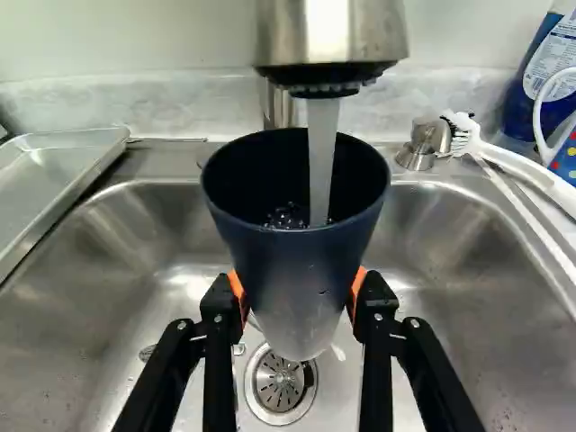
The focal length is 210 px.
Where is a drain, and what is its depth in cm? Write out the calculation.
Pixel: (279, 384)
Endpoints: (245, 375), (312, 400)
Size in the image = √((312 - 245)² + (400 - 375)²) = 72 px
Actual size ≈ 10.8 cm
Distance from the camera = focal length × actual size / size in the image = 210 × 10.8 / 72 = 31.5 cm
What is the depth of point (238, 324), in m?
0.132
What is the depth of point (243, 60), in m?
0.322
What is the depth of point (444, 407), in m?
0.081
